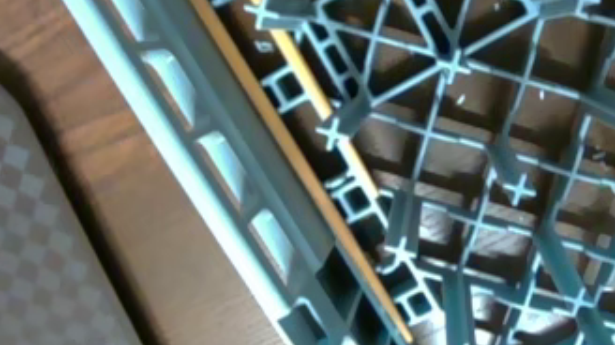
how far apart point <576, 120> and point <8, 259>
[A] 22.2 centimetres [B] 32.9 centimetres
B
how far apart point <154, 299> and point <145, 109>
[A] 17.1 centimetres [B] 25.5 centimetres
A
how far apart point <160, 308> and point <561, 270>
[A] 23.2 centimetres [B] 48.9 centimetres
A
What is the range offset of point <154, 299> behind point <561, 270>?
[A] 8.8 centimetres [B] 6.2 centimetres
A
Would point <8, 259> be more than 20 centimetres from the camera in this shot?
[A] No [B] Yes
B
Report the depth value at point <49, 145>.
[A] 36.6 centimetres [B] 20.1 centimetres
A
